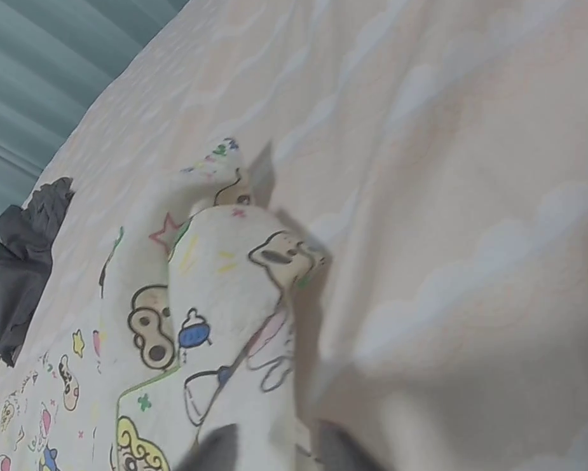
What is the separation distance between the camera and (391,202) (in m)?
0.138

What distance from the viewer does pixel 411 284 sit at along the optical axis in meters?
0.128

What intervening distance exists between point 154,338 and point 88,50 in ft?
4.766

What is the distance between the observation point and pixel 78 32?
1.023m

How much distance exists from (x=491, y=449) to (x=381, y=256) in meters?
0.084

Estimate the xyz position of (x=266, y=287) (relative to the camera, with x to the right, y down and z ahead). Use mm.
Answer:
(-11, 21, 133)

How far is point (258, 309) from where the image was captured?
128mm

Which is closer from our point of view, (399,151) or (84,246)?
(399,151)

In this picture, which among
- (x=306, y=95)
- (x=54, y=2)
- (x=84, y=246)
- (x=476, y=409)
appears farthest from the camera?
(x=54, y=2)

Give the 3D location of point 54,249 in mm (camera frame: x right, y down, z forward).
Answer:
(-440, 20, 516)

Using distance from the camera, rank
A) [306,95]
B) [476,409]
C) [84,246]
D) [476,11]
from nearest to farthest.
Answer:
[476,409] → [476,11] → [306,95] → [84,246]

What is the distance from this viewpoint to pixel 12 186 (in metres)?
1.333

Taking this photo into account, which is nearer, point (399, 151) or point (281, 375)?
point (281, 375)

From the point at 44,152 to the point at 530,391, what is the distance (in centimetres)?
182.0

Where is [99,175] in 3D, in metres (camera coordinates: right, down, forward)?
(-0.335, -0.108, 0.511)

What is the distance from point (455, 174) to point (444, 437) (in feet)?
0.333

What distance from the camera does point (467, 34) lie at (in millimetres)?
124

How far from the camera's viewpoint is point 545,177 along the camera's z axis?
0.110m

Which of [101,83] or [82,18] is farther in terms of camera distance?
[101,83]

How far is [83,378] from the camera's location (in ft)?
0.763

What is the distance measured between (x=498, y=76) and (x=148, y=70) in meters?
0.756

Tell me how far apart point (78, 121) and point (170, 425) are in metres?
1.593

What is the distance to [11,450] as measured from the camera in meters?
0.291
